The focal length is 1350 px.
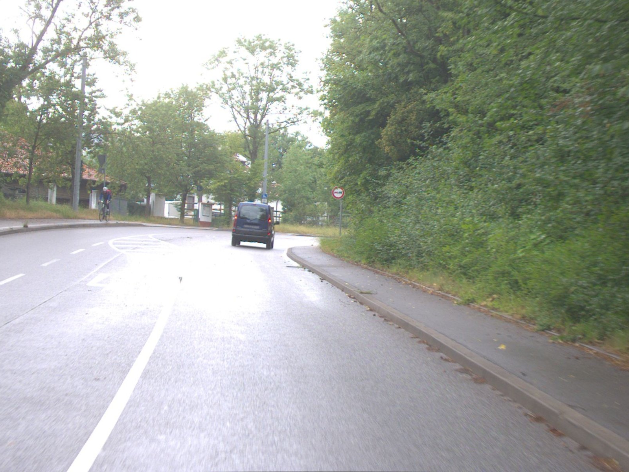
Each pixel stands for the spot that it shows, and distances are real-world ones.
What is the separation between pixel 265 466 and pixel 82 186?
222ft

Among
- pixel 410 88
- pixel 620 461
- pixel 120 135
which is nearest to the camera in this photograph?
pixel 620 461

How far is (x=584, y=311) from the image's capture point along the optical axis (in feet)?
51.2

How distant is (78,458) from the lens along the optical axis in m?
8.05

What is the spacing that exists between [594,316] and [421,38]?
20847 millimetres

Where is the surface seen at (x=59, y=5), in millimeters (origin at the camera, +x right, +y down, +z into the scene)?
(-11906, -10713, 62957)

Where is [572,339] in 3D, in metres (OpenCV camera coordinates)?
(2.78, 1.10, 14.51)

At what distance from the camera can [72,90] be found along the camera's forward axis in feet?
218

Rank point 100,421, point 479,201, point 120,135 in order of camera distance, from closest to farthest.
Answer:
1. point 100,421
2. point 479,201
3. point 120,135

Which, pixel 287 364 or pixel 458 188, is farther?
pixel 458 188

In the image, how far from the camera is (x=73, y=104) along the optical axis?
215 ft

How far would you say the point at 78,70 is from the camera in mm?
73900

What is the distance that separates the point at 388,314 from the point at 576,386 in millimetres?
8501

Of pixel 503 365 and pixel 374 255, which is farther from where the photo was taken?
pixel 374 255

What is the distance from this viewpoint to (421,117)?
3646cm

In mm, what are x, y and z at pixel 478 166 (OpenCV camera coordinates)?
(3378, -1413, 27720)

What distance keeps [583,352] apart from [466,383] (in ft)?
7.09

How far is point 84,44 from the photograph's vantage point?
6532 cm

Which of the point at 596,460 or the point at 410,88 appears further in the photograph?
the point at 410,88

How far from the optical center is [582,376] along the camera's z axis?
11.7m

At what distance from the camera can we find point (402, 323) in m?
18.2

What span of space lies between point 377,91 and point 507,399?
28.6 metres

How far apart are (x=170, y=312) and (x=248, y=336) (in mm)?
3423
